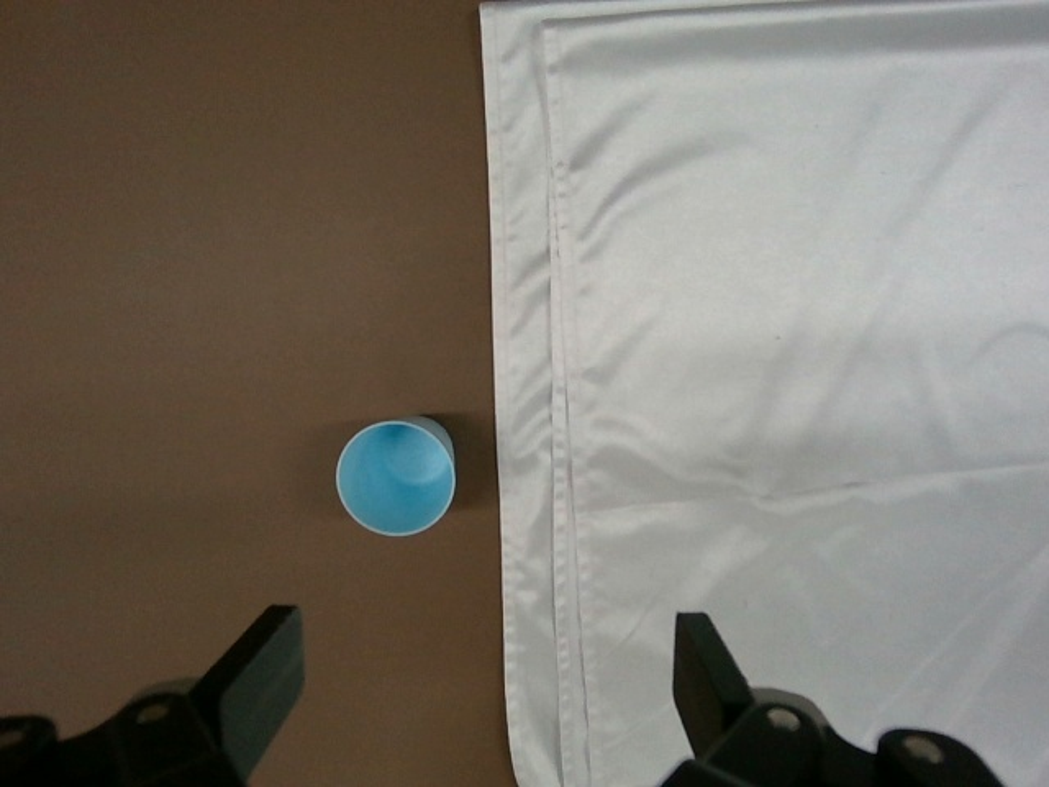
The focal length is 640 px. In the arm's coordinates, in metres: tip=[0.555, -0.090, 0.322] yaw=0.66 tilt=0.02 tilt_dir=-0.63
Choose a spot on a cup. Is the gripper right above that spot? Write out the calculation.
Cup: pixel (397, 477)
Going straight down, the gripper lands at: (513, 435)
Offset right in the picture ≈ -0.091 m
Offset up in the picture ≈ -0.032 m
Picture right, in the arm's axes = (cos(yaw), sin(yaw)) = (cos(0.66), sin(0.66)) = (0.790, 0.613)
Picture up, in the arm's axes = (-sin(yaw), cos(yaw)) = (-0.613, 0.790)
Move = offset right * picture right + offset up * picture up = -0.091 * (0.790, 0.613) + (-0.032) * (-0.613, 0.790) = (-0.052, -0.081) m
Goal = tip + move = (0.555, -0.090) + (-0.052, -0.081) = (0.503, -0.171) m
Distance to move = sqrt((-0.052)^2 + (-0.081)^2) = 0.096 m
Lined up (within 0.02 m)? 0.096 >= 0.02, so no
